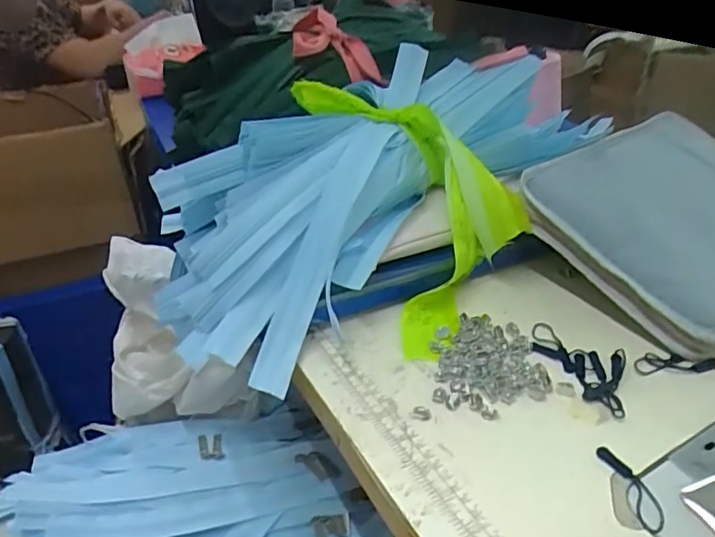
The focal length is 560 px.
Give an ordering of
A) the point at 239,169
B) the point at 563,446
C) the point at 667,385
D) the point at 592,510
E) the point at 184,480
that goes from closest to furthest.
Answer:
the point at 592,510
the point at 563,446
the point at 667,385
the point at 239,169
the point at 184,480

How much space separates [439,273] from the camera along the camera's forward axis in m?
0.536

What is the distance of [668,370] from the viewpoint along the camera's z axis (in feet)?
1.498

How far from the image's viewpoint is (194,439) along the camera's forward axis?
65.9cm

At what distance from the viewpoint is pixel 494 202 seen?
55.4 cm

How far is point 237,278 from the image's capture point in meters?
0.478

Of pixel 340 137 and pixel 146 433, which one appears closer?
pixel 340 137

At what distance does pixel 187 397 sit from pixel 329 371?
24.1 centimetres

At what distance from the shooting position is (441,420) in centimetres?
42.6

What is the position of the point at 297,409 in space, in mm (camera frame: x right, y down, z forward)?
(-76, 178, 707)

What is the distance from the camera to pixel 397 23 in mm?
949

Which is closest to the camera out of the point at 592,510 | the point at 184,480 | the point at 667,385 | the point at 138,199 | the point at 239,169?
the point at 592,510

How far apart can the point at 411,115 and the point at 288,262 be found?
0.224 m

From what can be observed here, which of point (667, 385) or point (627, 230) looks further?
point (627, 230)

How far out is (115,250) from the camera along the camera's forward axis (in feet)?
2.093

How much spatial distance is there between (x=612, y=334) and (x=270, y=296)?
0.296 meters

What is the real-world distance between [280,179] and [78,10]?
1.110 m

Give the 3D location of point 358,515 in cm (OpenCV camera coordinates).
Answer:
(0.1, 28.3, 64.3)

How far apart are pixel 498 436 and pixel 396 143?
30.6 cm

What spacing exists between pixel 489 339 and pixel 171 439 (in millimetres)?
397

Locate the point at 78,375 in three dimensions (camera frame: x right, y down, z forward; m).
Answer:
(-0.528, 0.202, 1.063)

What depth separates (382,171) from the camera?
0.561m

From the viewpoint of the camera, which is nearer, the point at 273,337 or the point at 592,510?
the point at 592,510
